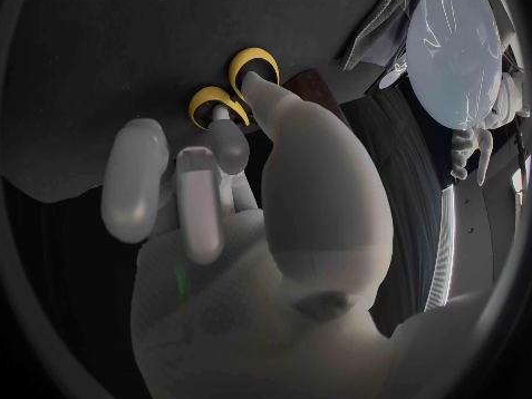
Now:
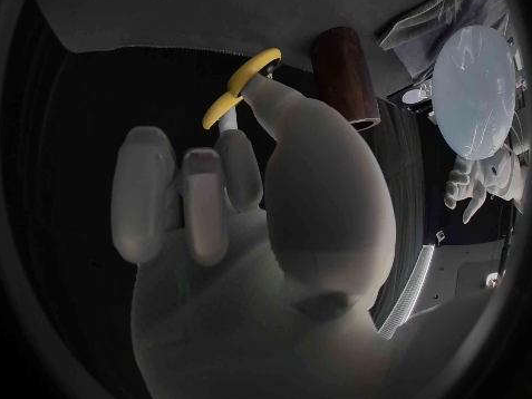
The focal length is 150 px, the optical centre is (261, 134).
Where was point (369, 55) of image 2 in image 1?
[335, 77]
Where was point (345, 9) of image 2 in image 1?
[294, 58]
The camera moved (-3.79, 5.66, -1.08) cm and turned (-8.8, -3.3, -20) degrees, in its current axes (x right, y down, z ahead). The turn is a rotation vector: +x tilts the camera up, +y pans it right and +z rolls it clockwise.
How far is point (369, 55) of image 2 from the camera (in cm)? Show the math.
Same point in image 1: (335, 77)
Lens distortion: too large to triangulate
Estimated depth: about 21.9 cm
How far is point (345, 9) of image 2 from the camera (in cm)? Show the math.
Same point in image 1: (294, 58)
Lens distortion: too large to triangulate
Estimated depth: about 14.5 cm
